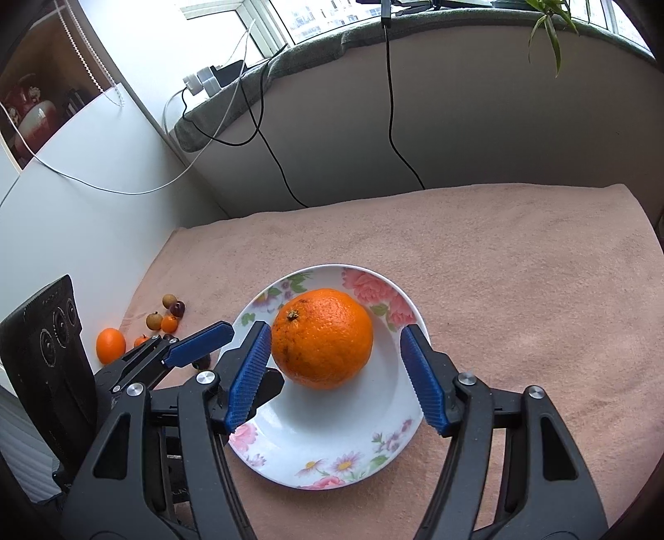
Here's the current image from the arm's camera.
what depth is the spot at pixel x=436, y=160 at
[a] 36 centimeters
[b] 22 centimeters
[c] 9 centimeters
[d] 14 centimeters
a
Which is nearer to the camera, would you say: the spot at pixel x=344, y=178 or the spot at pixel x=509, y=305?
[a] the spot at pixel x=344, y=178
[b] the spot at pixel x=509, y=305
b
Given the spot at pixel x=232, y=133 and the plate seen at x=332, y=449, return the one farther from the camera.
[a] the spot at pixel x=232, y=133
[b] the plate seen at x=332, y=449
a
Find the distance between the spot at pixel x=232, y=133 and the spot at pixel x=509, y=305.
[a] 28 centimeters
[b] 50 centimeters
b
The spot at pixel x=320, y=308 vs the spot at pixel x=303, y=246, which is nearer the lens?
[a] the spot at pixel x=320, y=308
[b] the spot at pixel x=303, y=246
a
